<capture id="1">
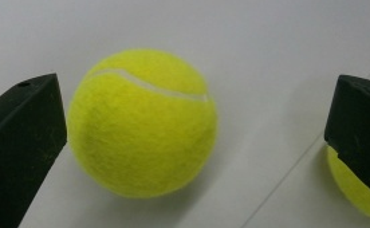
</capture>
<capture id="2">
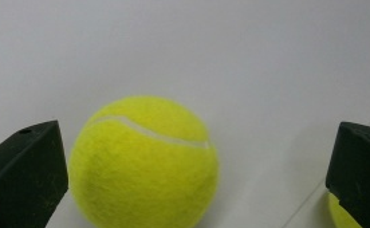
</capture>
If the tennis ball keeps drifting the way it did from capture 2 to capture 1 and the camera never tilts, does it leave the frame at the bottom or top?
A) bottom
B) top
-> B
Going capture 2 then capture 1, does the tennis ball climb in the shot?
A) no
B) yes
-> B
